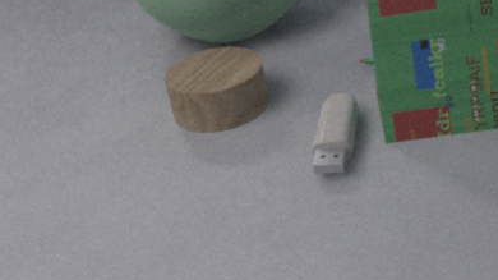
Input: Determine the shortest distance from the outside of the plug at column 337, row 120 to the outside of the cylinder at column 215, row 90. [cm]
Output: 3.1
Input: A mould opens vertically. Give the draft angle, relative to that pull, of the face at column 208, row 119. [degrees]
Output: 0
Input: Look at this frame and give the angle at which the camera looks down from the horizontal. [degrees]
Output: 30
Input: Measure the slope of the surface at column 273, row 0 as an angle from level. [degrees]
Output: 64
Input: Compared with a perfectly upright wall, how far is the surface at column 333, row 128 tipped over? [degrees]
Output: 90
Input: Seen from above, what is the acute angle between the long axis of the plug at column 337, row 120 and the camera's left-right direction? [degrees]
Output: 79
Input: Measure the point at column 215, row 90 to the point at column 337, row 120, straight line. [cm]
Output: 5.8
